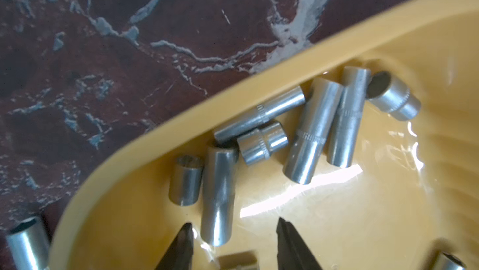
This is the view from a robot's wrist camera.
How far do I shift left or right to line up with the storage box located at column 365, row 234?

Just about 75 mm to the right.

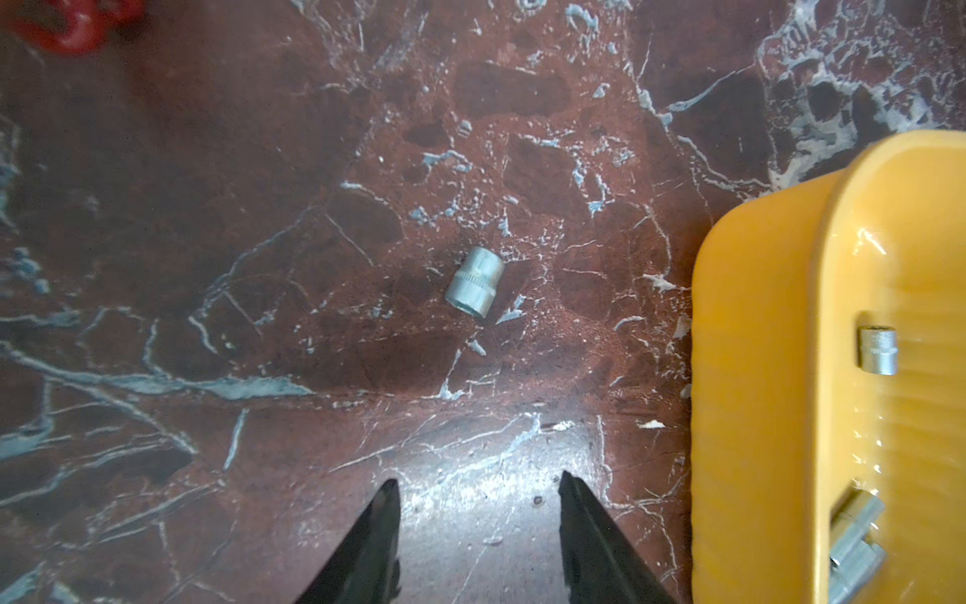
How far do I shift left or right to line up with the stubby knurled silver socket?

Just about 3 mm to the left.

